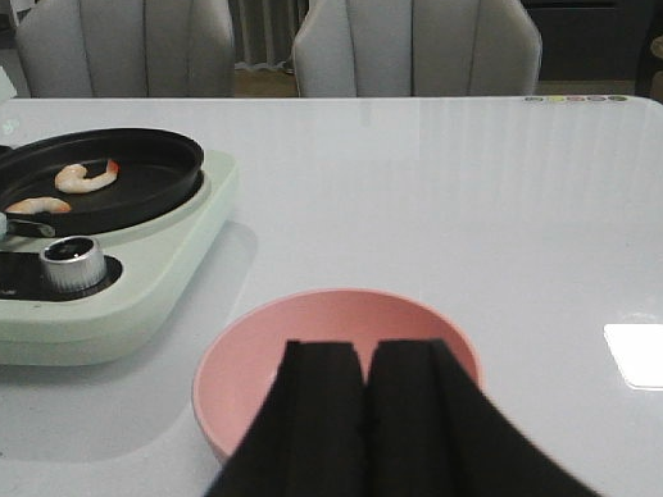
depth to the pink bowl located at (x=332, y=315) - 14 in
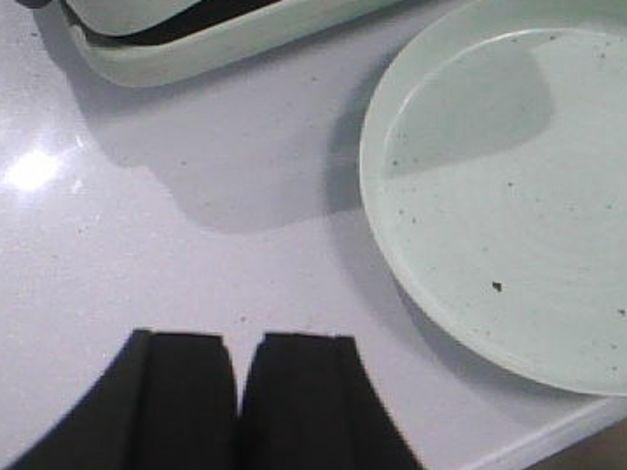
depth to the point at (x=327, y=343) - 4 in
